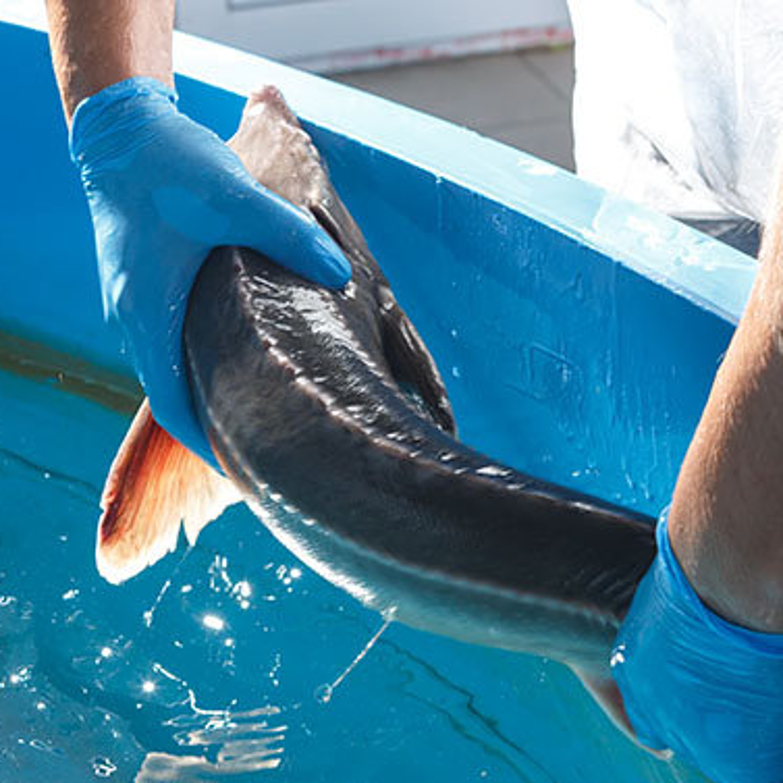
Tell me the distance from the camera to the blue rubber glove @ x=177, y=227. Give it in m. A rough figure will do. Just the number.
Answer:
1.2
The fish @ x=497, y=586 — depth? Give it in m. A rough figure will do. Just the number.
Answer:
1.0
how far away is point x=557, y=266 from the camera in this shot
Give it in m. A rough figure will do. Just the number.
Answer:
1.2
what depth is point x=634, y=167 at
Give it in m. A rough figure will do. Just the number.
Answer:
1.5
